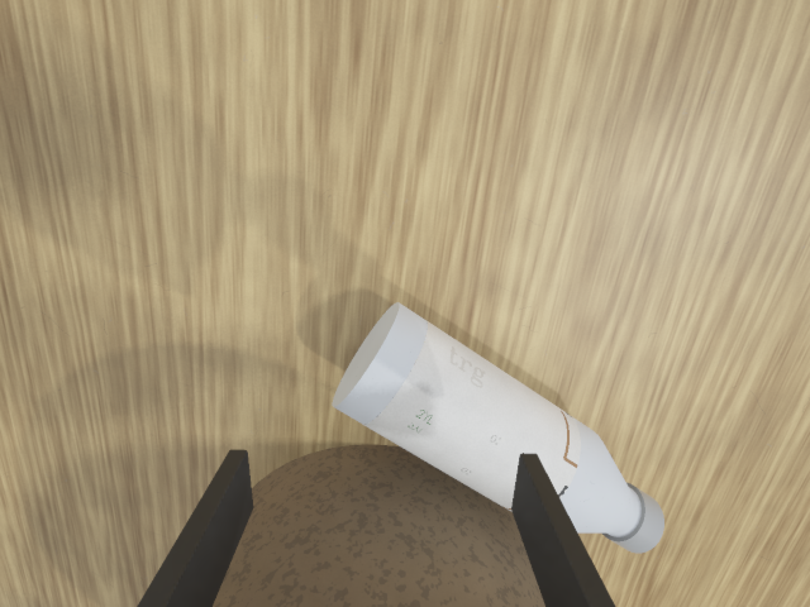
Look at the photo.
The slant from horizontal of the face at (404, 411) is 0 degrees.
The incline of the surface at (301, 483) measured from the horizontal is 84 degrees.
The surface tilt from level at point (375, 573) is 87 degrees.
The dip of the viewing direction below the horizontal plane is 71 degrees.
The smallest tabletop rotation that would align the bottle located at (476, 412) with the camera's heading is 59 degrees.
